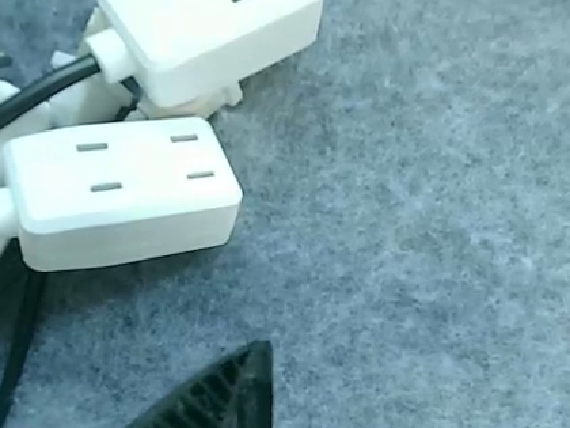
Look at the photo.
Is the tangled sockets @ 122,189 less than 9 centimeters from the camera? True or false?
false

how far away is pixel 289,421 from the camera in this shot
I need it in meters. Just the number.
0.158

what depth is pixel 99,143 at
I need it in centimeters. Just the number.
14.7

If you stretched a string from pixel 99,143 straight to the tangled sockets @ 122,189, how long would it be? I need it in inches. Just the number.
0.5

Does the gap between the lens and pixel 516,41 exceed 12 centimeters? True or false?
true

